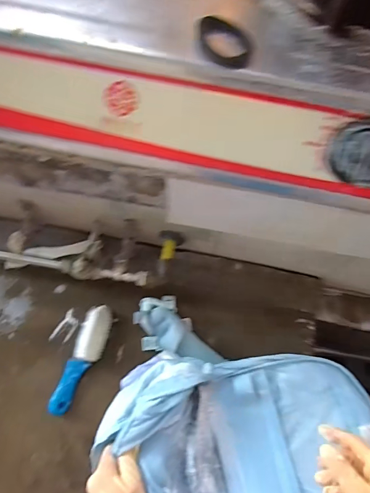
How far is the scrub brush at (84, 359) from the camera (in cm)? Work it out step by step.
Edges: (106, 305), (59, 416)
Physical size across the view ≈ 18.8 cm
Size in pixels = √((106 - 59)² + (416 - 305)²) = 121 px
Focal length ≈ 360 px
Distance = focal length · physical size / size in pixels = 360 · 18.8 / 121 = 55.9 cm
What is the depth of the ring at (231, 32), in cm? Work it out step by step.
Edges: (199, 45), (252, 45)
Physical size across the view ≈ 4.3 cm
Size in pixels = 252 - 199 = 53 px
Distance = focal length · physical size / size in pixels = 360 · 4.3 / 53 = 29.2 cm
